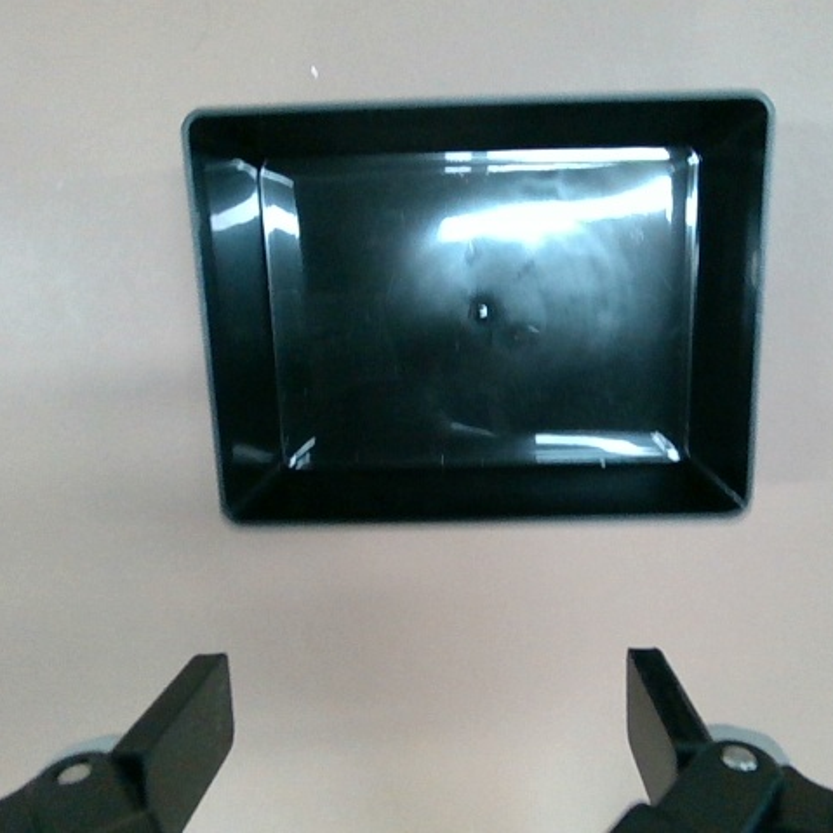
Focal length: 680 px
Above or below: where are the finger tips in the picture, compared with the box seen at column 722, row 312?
Below

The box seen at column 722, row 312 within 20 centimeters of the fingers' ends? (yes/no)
No

